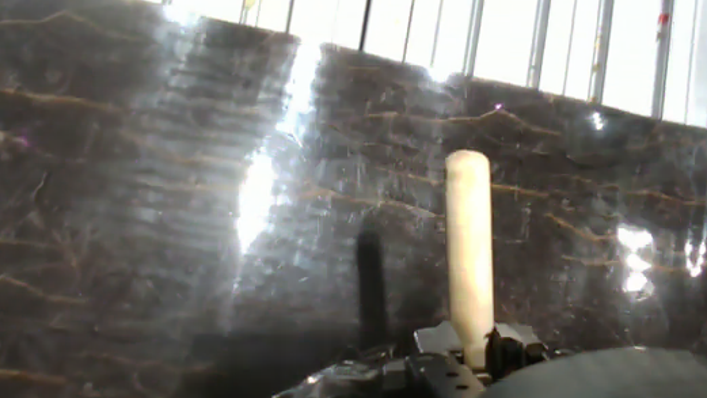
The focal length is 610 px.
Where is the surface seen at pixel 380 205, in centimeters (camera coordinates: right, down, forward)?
(1.2, 0.3, 26.2)

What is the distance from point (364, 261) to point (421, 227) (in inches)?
1.14

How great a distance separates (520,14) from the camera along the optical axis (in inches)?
11.77

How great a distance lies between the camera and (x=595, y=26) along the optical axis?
0.305m

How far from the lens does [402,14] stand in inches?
11.35

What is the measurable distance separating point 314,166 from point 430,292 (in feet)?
0.240

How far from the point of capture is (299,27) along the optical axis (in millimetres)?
276

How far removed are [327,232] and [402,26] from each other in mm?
104

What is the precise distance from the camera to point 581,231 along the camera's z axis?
27.6 centimetres

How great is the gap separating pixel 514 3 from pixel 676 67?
0.089 metres

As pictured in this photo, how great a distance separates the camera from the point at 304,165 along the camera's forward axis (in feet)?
0.852

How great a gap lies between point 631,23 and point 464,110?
0.107 m

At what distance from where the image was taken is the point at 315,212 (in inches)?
10.12

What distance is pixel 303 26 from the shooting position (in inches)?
10.90

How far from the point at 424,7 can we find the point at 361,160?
0.084 meters

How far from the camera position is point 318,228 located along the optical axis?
0.256 m

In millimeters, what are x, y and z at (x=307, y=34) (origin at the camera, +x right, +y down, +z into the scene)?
(-21, -73, 275)

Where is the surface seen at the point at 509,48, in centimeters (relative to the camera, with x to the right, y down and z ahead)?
(7.5, -7.2, 29.3)
